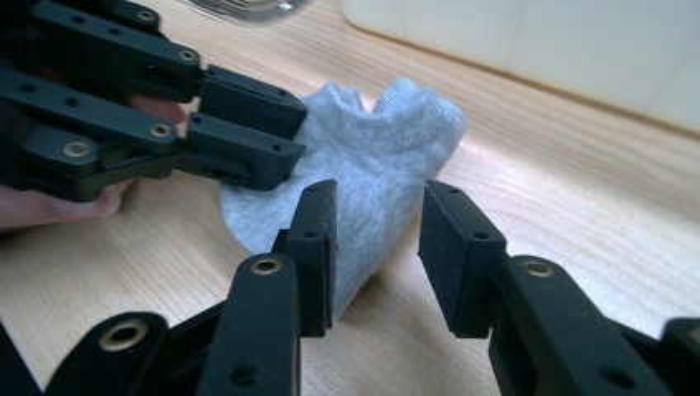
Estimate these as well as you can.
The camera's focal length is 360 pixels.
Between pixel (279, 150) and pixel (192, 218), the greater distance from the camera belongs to pixel (192, 218).
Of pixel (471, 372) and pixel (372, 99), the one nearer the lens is pixel (471, 372).
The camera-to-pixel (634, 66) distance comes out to 0.13 meters.
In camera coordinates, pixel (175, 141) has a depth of 0.11 meters.
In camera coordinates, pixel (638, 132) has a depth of 0.15 meters.
